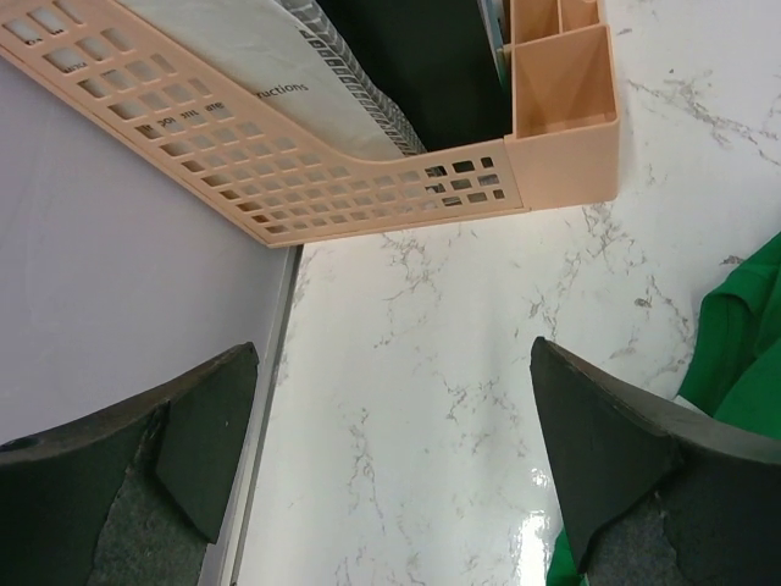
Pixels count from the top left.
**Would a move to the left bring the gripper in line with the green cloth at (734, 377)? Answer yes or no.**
no

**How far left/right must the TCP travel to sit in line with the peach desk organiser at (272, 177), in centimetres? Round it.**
9 to the left

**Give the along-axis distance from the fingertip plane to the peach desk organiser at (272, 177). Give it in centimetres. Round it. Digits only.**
22

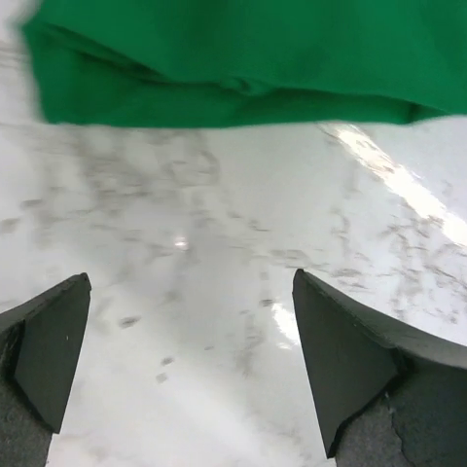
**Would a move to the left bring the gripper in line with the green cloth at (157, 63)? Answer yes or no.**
yes

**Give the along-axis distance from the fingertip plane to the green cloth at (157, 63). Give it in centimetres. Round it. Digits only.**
8

